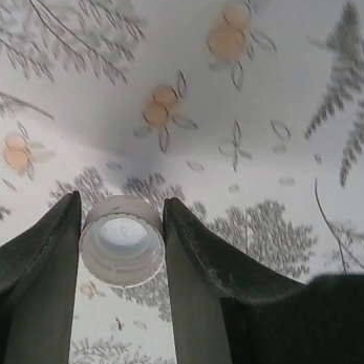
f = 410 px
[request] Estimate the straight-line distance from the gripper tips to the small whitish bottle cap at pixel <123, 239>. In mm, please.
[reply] 14 mm.
